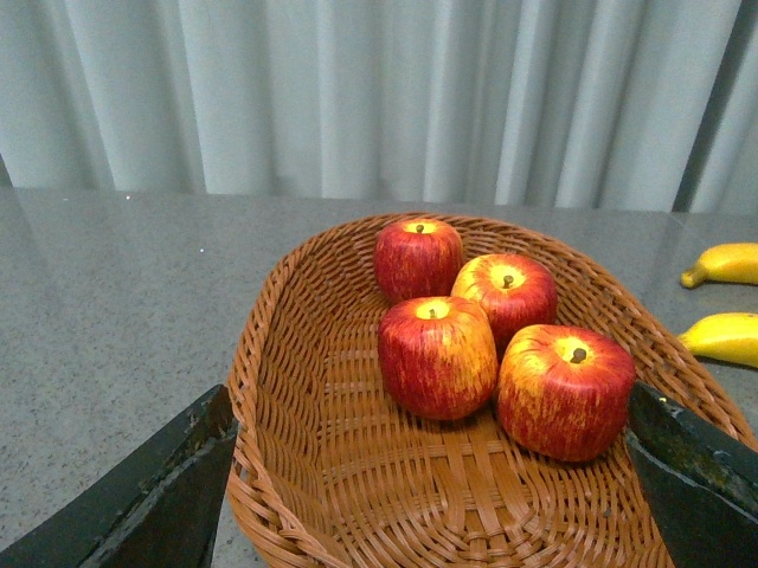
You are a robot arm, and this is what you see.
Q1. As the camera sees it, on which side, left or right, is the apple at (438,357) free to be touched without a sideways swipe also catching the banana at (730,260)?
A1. Left.

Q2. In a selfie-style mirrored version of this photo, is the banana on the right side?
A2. No.

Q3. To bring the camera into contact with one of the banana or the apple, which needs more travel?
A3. The banana.

